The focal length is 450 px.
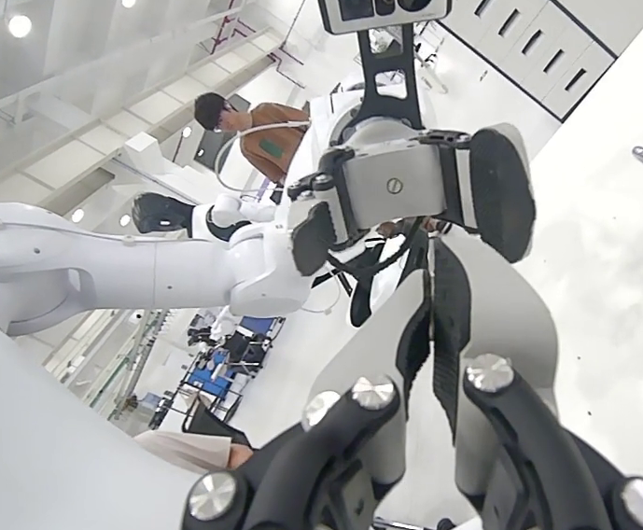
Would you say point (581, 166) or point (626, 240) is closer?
point (626, 240)

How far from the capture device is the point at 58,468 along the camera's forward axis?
1.224 feet

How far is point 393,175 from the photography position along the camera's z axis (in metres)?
0.230

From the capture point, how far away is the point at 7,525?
333mm

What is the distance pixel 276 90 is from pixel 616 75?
21.441 ft

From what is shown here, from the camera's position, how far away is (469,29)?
1994 millimetres

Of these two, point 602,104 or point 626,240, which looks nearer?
point 626,240

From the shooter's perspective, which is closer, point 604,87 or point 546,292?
point 546,292

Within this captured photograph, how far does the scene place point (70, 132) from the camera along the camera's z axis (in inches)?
201.86

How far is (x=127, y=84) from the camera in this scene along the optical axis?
18.156ft

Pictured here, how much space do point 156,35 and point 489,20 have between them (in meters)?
4.601

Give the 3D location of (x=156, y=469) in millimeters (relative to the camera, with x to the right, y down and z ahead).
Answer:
(-150, 188, 433)

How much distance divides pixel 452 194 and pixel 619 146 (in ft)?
0.968

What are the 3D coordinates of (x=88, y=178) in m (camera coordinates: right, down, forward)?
(-2.559, -0.968, 5.406)

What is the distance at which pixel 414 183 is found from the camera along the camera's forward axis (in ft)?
0.751

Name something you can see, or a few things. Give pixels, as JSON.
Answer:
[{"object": "key", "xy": [427, 287]}]

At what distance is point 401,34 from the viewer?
250mm

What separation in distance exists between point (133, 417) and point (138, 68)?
13.046 feet
